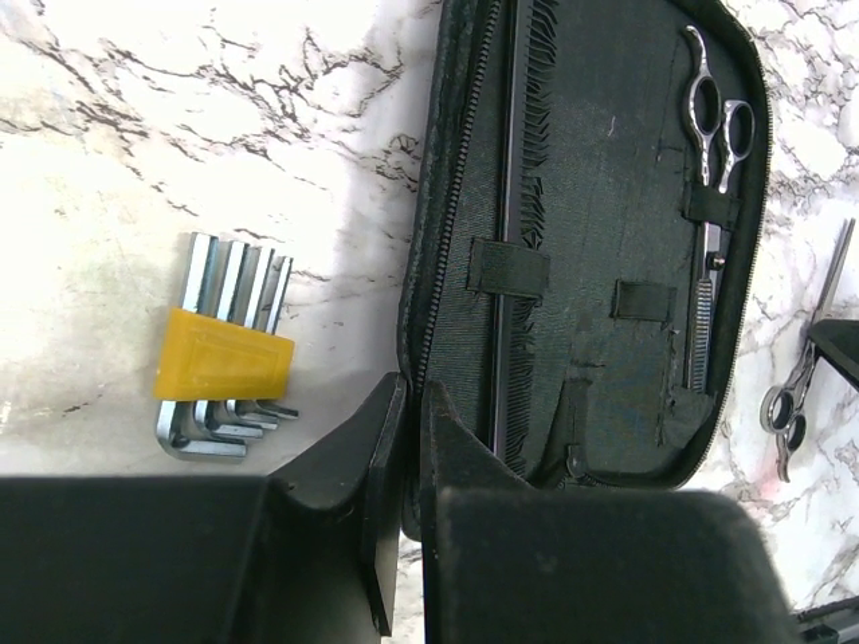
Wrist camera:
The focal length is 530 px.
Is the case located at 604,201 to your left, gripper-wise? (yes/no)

No.

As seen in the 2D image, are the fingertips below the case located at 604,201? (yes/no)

Yes.

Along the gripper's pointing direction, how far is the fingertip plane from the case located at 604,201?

8.3 cm.

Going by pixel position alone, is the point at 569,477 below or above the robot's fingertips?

Below.

